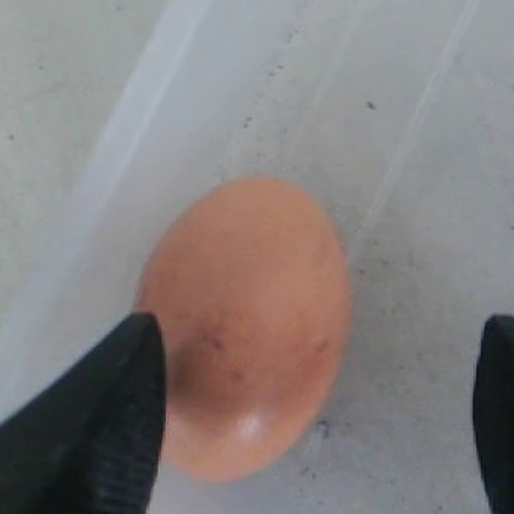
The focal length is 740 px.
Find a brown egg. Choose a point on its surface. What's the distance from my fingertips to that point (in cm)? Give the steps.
Where the fingertips would meet: pixel (324, 367), depth ≈ 12.0 cm
Brown egg: pixel (244, 287), depth ≈ 13.7 cm
Forward = object depth − fingertip depth = 13.7 − 12.0 = 1.7 cm
Right of the fingertips ≈ -1.5 cm
Down from the fingertips ≈ -1.0 cm
Total distance = √(forward² + right² + down²) = √(1.7² + (-1.5)² + (-1.0)²) = 2.5 cm
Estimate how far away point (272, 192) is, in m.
0.150
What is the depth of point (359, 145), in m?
0.180
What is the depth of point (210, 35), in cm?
18.7
